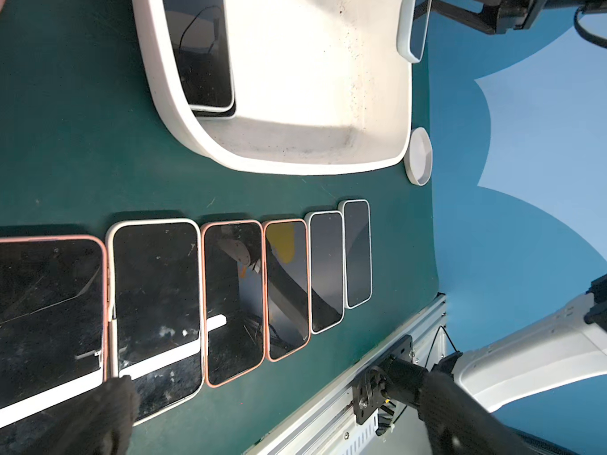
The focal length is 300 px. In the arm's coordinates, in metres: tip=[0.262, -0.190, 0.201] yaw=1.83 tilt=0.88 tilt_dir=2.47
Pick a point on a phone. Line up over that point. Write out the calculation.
Phone: at (153, 249)
Going straight down, the gripper lands at: (113, 278)
Gap right in the picture ≈ 0.029 m
Gap up in the picture ≈ 0.017 m
Picture right, in the arm's axes = (cos(yaw), sin(yaw)) = (cos(1.83), sin(1.83)) = (-0.256, 0.967)
Picture up, in the arm's axes = (-sin(yaw), cos(yaw)) = (-0.967, -0.256)
Move = gap right × picture right + gap up × picture up = 0.029 × (-0.256, 0.967) + 0.017 × (-0.967, -0.256) = (-0.024, 0.024) m
New position = tip + move = (0.262, -0.190) + (-0.024, 0.024) = (0.238, -0.166) m
Length of the move = √((-0.024)² + 0.024²) = 0.034 m
Lined up before moving (within 0.02 m)? 0.034 ≥ 0.02, so no
